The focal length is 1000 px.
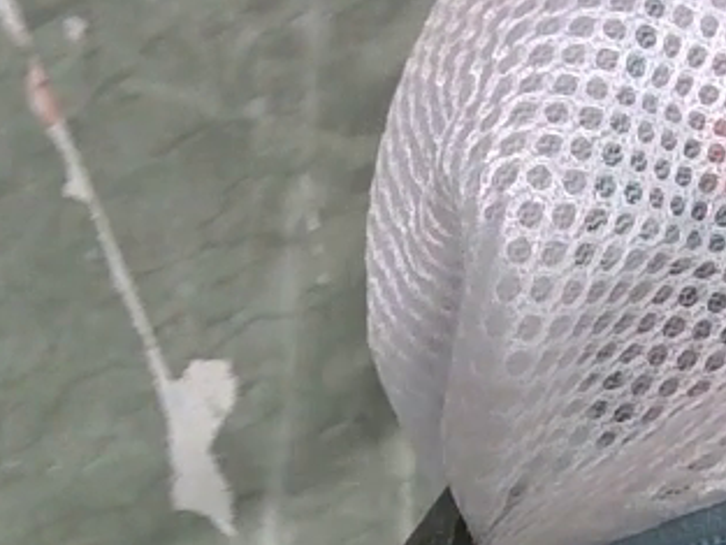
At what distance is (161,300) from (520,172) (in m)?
0.091

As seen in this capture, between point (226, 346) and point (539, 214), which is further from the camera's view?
point (226, 346)

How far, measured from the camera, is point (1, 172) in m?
0.174

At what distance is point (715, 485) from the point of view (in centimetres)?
8.4

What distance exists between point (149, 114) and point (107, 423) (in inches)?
2.11

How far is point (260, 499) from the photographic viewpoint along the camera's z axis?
7.61 inches

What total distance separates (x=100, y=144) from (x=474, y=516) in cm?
9.9

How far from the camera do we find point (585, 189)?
0.109m

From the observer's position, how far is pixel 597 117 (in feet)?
0.371

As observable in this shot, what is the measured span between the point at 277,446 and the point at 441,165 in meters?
0.089

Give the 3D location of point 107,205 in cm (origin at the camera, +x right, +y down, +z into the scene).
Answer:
(-4.2, -1.1, 18.0)

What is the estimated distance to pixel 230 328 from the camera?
7.44 inches

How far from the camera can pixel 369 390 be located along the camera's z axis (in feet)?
0.658

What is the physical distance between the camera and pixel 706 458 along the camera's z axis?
8.7cm

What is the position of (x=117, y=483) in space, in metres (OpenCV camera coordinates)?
(-0.043, 0.038, 0.183)

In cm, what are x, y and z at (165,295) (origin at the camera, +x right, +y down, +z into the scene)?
(-3.4, 0.5, 18.5)

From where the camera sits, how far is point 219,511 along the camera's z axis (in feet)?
0.624

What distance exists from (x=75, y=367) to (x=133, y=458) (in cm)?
1.9

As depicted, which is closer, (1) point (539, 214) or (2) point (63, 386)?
(1) point (539, 214)
